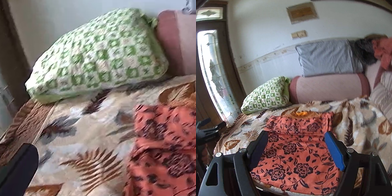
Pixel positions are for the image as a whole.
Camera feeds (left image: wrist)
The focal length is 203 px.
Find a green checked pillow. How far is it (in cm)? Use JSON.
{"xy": [99, 54], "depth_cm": 70.2}
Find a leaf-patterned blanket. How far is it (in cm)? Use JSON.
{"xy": [83, 156], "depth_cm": 49.0}
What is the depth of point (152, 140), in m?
0.467
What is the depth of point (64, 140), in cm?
55.7
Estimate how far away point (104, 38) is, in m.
0.730
